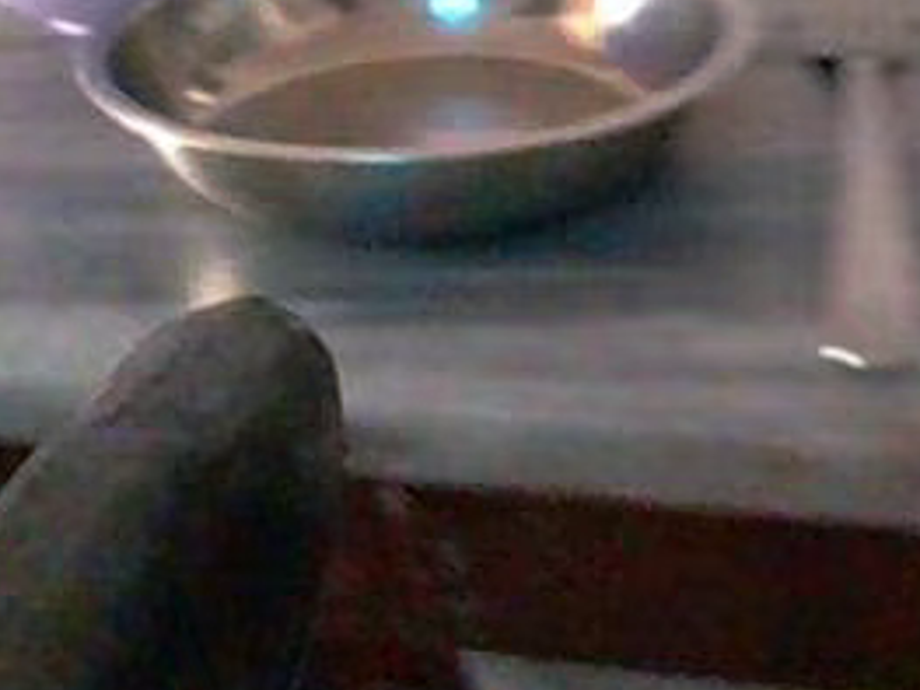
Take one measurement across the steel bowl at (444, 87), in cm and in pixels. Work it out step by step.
True span ≈ 13.1 cm
Edge pixels: (82, 87), (715, 87)
Apparent span = 715 - 82 = 633 px
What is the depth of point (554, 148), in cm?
26.7
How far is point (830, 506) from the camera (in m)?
0.241
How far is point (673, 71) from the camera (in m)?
0.325
